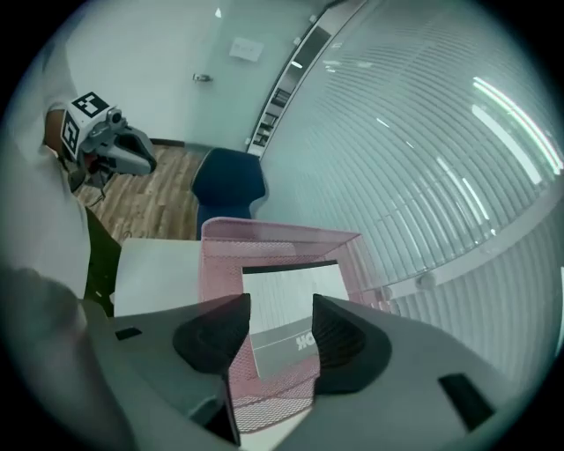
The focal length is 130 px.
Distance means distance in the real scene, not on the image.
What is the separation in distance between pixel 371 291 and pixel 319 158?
1.585 feet

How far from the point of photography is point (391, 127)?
24.4 cm

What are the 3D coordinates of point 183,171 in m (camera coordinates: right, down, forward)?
(-1.539, -0.833, 1.725)

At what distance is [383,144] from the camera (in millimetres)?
271

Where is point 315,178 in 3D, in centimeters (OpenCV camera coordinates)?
(13.3, -18.2, 50.0)

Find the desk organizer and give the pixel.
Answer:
[264, 232]

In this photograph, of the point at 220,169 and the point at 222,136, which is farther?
the point at 222,136

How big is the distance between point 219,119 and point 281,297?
93.45 inches

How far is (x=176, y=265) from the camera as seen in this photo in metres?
0.392

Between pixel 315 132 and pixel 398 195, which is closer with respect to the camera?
pixel 398 195

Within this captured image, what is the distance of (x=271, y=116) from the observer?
1563 mm

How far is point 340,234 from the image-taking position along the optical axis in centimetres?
25.4

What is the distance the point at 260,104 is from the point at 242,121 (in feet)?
1.186

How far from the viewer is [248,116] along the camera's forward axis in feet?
5.186

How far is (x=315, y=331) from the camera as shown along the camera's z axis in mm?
82

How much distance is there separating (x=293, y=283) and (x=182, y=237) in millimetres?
1506

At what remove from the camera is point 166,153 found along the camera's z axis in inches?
70.98

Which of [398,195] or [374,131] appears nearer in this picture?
[398,195]
